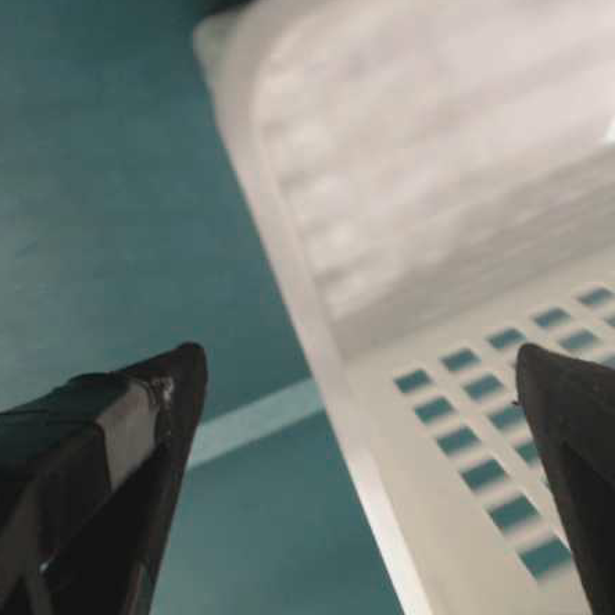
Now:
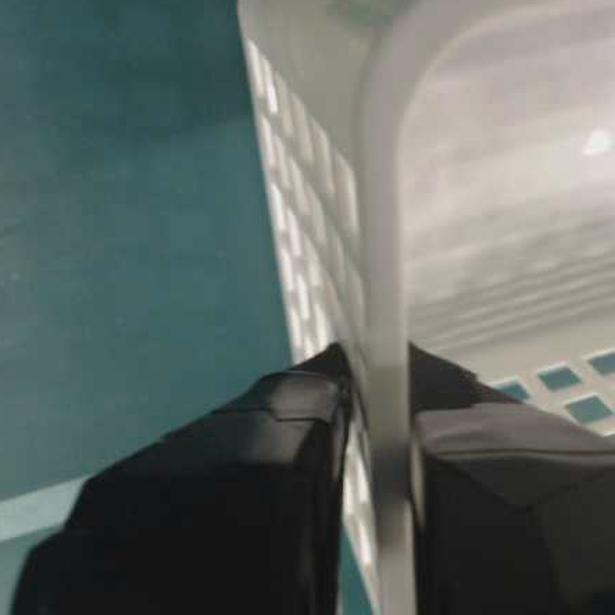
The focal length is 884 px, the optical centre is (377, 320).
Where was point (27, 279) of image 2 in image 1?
[39, 294]
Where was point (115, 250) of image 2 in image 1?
[111, 258]
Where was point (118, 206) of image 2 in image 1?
[107, 219]
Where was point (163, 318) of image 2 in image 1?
[162, 313]
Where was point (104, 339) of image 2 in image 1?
[114, 338]
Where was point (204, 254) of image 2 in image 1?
[189, 252]
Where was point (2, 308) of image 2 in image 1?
[22, 322]
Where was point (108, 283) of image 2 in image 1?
[110, 288]
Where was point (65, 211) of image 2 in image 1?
[63, 230]
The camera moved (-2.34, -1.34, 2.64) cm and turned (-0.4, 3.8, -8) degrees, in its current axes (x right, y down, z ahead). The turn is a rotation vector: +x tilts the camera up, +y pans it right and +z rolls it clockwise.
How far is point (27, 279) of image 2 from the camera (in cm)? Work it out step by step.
Match in image 1: (39, 294)
Lens distortion: small
With the camera's turn undone = (39, 294) rotated by (0.4, -3.8, 8) degrees = (-22, 235)
Parallax in x = -22 - 27 = -49 px
Pixels from centre = -22 - 377 = -399 px
Depth = (focal length * move right - pixels from centre * move ahead) / parallax = (884 * (-2.34) - (-399) * 2.64) / (-49) = (-2068.56 - (-1053.36)) / (-49) = -1015.2 / (-49) = 20.7 cm
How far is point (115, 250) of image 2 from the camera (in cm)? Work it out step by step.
Match in image 1: (111, 258)
Lens distortion: small
With the camera's turn undone = (111, 258) rotated by (0.4, -3.8, 8) degrees = (58, 209)
Parallax in x = 58 - 115 = -57 px
Pixels from centre = 58 - 377 = -319 px
Depth = (focal length * move right - pixels from centre * move ahead) / parallax = (884 * (-2.34) - (-319) * 2.64) / (-57) = (-2068.56 - (-842.16)) / (-57) = -1226.4 / (-57) = 21.5 cm
